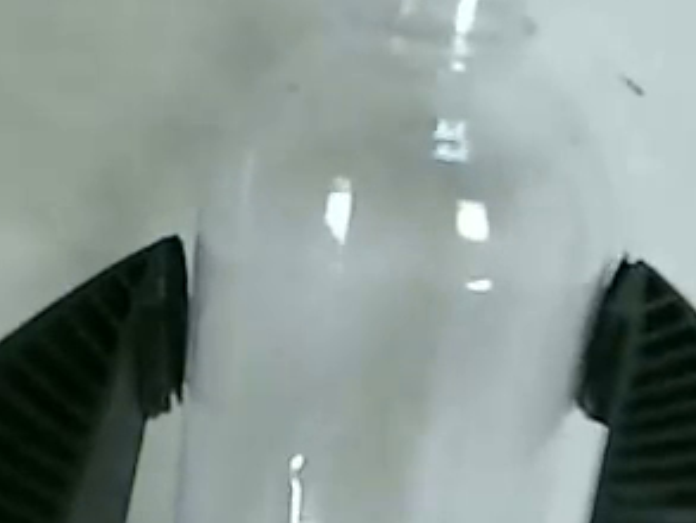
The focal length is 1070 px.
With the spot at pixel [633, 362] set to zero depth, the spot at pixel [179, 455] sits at 3.1 centimetres.
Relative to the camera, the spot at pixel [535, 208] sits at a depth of 13.2 centimetres.
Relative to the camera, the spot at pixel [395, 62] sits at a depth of 12.7 centimetres.
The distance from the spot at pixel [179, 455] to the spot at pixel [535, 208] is 5.7 centimetres.
